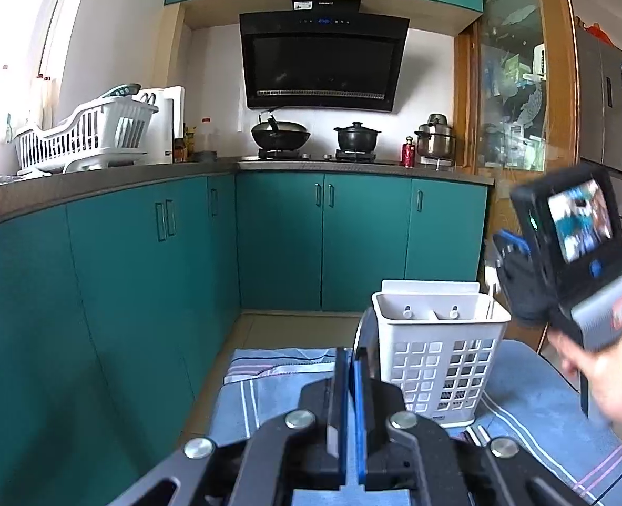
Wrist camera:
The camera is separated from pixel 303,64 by 163.0 cm.
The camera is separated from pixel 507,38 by 116.6 cm.
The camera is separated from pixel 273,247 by 158.6 cm.
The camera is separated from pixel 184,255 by 95.3 cm.
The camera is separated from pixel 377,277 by 161.4 cm.
